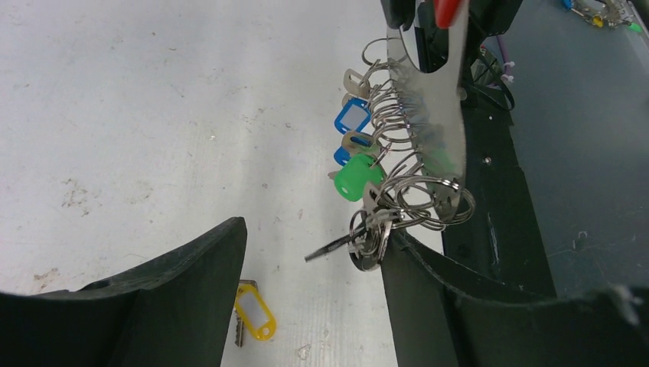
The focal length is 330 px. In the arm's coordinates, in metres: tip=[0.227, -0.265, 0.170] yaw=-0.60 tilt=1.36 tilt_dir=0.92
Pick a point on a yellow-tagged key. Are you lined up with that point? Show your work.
Yellow-tagged key: at (251, 307)
Going straight down, the gripper lands at: (269, 286)
Error right in the image ≈ -0.014 m
Error up in the image ≈ -0.019 m
Image right, in the arm's axes = (cos(yaw), sin(yaw)) = (cos(-0.60), sin(-0.60)) = (0.825, -0.565)
Image up, in the arm's axes = (-sin(yaw), cos(yaw)) = (0.565, 0.825)
Move = error right × image right + error up × image up = -0.014 × (0.825, -0.565) + (-0.019) × (0.565, 0.825) = (-0.022, -0.008) m
Target = tip + move = (0.227, -0.265) + (-0.022, -0.008) = (0.205, -0.273) m
Distance to move = √((-0.022)² + (-0.008)²) = 0.023 m
Lined up (within 0.02 m)? 0.023 ≥ 0.02, so no
